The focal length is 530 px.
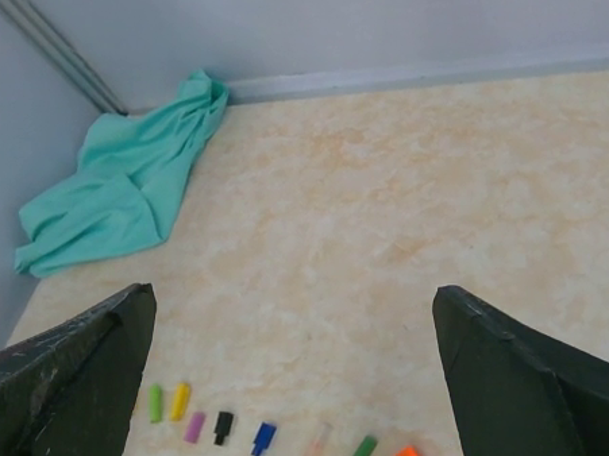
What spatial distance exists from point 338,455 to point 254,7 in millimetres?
581

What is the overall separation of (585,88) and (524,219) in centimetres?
18.9

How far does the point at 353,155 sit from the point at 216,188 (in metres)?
0.207

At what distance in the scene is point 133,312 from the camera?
13.2 cm

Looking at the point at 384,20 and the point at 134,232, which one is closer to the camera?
the point at 384,20

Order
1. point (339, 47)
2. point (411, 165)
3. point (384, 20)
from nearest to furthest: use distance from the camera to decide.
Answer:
1. point (411, 165)
2. point (384, 20)
3. point (339, 47)

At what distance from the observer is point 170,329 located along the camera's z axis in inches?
25.97

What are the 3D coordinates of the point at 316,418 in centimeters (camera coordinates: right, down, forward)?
(1.2, 19.0, 52.5)

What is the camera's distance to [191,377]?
61.0cm

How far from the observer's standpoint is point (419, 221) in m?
0.600

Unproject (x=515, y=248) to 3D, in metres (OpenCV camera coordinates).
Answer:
(0.215, 0.021, 0.538)

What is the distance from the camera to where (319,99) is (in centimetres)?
78.2

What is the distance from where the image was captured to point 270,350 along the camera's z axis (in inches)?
23.15

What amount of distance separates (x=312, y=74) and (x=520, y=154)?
350mm

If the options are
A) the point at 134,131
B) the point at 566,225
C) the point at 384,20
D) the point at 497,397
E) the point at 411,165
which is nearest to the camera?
the point at 497,397

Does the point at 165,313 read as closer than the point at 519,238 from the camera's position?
No

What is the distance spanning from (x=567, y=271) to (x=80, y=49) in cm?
83.8

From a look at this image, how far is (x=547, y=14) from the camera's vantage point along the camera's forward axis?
618 millimetres

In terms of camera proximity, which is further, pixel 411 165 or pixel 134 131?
pixel 134 131

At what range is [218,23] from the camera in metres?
0.776

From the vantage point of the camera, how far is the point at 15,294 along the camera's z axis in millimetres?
854

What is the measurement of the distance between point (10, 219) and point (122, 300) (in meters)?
0.834

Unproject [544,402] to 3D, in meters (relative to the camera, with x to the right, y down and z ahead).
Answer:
(0.037, 0.027, 0.081)
